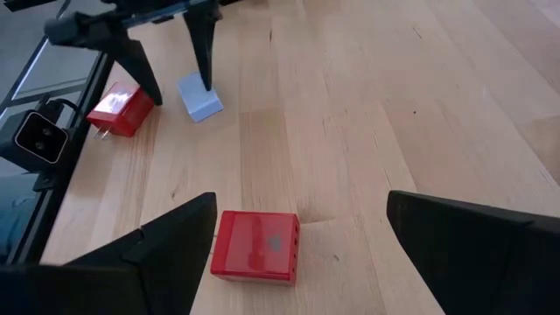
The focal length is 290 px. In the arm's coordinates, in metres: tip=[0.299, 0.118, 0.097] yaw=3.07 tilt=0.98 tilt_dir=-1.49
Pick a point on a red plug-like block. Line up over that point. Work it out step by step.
Red plug-like block: pixel (255, 248)
Where the gripper would land: (329, 271)
Offset right in the image ≈ -0.046 m
Offset up in the image ≈ 0.011 m
Image right, in the arm's axes = (cos(yaw), sin(yaw)) = (cos(3.07), sin(3.07)) = (-0.997, 0.072)
Image up, in the arm's axes = (-sin(yaw), cos(yaw)) = (-0.072, -0.997)
Move = offset right × image right + offset up × image up = -0.046 × (-0.997, 0.072) + 0.011 × (-0.072, -0.997) = (0.045, -0.014) m
Goal = tip + move = (0.299, 0.118) + (0.045, -0.014) = (0.344, 0.104) m
Length of the move = √(0.045² + (-0.014)²) = 0.047 m
Lined up before the move (within 0.02 m)? 0.047 ≥ 0.02, so no
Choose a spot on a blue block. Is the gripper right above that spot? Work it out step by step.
Blue block: pixel (201, 100)
Where the gripper would land: (329, 271)
Offset right in the image ≈ -0.117 m
Offset up in the image ≈ 0.173 m
Image right, in the arm's axes = (cos(yaw), sin(yaw)) = (cos(3.07), sin(3.07)) = (-0.997, 0.072)
Image up, in the arm's axes = (-sin(yaw), cos(yaw)) = (-0.072, -0.997)
Move = offset right × image right + offset up × image up = -0.117 × (-0.997, 0.072) + 0.173 × (-0.072, -0.997) = (0.104, -0.181) m
Goal = tip + move = (0.299, 0.118) + (0.104, -0.181) = (0.403, -0.063) m
Length of the move = √(0.104² + (-0.181)²) = 0.209 m
Lined up (within 0.02 m)? 0.209 ≥ 0.02, so no
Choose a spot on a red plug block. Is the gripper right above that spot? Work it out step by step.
Red plug block: pixel (121, 110)
Where the gripper would land: (329, 271)
Offset right in the image ≈ -0.200 m
Offset up in the image ≈ 0.162 m
Image right, in the arm's axes = (cos(yaw), sin(yaw)) = (cos(3.07), sin(3.07)) = (-0.997, 0.072)
Image up, in the arm's axes = (-sin(yaw), cos(yaw)) = (-0.072, -0.997)
Move = offset right × image right + offset up × image up = -0.200 × (-0.997, 0.072) + 0.162 × (-0.072, -0.997) = (0.188, -0.176) m
Goal = tip + move = (0.299, 0.118) + (0.188, -0.176) = (0.487, -0.058) m
Length of the move = √(0.188² + (-0.176)²) = 0.258 m
Lined up (within 0.02 m)? 0.258 ≥ 0.02, so no
